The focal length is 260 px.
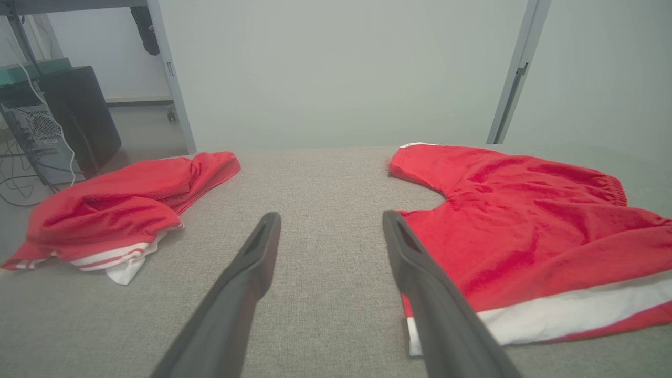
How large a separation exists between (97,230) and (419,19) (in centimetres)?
78.0

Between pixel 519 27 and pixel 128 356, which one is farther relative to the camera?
pixel 519 27

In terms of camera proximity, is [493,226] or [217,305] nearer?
[217,305]

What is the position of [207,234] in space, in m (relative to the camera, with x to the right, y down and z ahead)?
(-0.139, 0.057, 0.283)

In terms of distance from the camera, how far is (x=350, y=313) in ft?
0.693

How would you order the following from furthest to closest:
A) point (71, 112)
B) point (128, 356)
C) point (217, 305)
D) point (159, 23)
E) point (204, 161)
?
point (71, 112), point (159, 23), point (204, 161), point (128, 356), point (217, 305)

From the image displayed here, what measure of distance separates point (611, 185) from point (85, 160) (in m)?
1.737

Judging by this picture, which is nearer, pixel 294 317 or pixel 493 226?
pixel 294 317

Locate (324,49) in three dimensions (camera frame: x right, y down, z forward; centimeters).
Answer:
(-2.5, -35.7, 69.1)

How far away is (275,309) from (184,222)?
0.538 feet

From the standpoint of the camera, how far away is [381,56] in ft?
2.322

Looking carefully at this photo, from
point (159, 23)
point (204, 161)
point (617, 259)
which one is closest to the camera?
point (617, 259)

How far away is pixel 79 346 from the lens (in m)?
0.187

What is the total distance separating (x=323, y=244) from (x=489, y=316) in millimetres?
155

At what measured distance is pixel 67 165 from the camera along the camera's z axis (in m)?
1.084

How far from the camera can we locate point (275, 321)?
0.674ft

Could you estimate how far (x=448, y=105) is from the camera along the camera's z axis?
30.93 inches

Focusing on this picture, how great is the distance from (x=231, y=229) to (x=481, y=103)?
81.3cm

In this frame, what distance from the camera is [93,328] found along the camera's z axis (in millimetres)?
199

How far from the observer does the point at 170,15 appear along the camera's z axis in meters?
0.633

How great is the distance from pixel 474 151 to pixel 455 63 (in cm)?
42.8

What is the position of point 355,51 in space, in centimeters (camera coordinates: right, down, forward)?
(5.7, -35.4, 69.7)

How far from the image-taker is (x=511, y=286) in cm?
21.4
